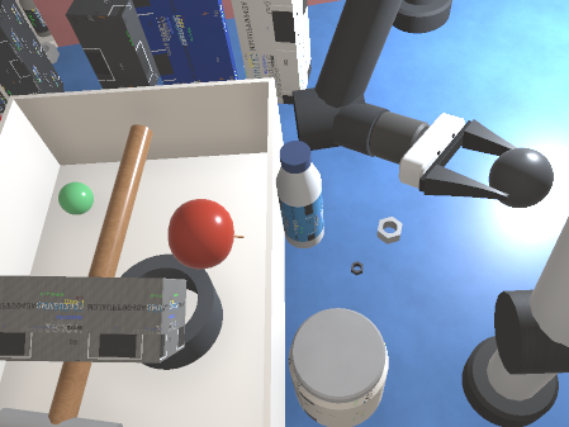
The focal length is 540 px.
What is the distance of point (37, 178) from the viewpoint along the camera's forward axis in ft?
2.142

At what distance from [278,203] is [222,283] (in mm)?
111

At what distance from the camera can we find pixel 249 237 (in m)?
0.621

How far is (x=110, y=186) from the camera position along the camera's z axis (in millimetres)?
683

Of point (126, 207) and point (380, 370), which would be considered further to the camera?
point (126, 207)

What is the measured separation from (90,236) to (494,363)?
1.527 feet

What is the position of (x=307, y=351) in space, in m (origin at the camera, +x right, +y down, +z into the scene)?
(0.019, 0.115, 0.442)

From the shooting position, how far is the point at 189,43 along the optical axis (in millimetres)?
653

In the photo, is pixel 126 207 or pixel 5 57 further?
pixel 5 57

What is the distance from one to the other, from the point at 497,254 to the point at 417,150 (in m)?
0.148

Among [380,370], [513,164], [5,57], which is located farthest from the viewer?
[5,57]

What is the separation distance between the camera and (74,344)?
1.340 feet

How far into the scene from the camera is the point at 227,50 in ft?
2.182

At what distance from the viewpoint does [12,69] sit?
26.06 inches

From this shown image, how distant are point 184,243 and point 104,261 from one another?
93mm

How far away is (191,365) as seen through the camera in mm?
541

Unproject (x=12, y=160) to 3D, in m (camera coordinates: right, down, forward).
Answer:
(-0.302, -0.059, 0.603)
